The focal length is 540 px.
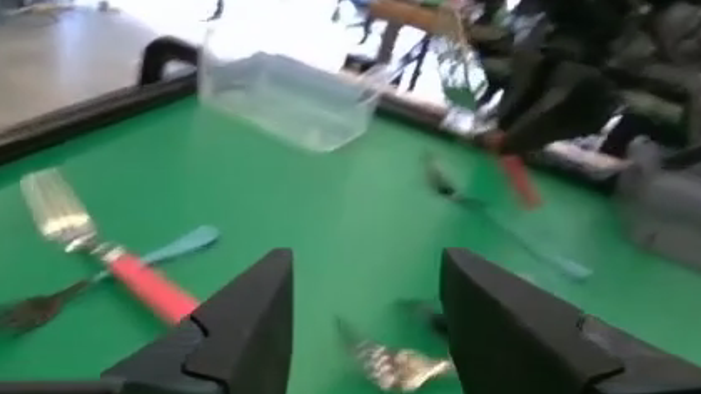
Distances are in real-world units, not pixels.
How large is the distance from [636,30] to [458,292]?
37.5 cm

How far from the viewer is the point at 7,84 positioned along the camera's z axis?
2408 millimetres

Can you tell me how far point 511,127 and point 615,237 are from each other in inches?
10.45

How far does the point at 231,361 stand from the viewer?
6.2cm

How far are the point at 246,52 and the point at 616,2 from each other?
0.382 m

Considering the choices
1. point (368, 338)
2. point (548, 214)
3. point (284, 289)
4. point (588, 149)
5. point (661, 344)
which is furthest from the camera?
point (588, 149)

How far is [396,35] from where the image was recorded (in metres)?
2.071

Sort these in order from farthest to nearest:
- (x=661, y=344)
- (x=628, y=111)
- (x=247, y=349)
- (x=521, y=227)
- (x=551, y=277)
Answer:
(x=521, y=227)
(x=551, y=277)
(x=661, y=344)
(x=628, y=111)
(x=247, y=349)

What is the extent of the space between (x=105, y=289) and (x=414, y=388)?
18.7 cm

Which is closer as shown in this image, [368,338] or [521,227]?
[368,338]

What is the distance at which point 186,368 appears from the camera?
61 millimetres

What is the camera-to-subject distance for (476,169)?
2.145ft

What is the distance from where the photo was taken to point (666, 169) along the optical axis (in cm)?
60.9

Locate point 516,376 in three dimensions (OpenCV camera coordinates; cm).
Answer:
(2.3, 2.5, 7.7)

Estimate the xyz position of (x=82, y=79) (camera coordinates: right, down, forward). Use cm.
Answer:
(-138.1, -60.5, 268.0)

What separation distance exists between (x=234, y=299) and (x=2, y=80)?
9.554ft

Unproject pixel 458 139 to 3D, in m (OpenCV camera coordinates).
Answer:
(0.141, -0.076, 0.722)

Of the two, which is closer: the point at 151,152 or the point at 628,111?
the point at 628,111

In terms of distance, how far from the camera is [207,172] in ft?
1.544

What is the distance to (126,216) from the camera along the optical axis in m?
0.380

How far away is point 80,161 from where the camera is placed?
1.410ft

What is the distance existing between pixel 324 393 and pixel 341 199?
226 millimetres

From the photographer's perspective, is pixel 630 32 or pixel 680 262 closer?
pixel 630 32
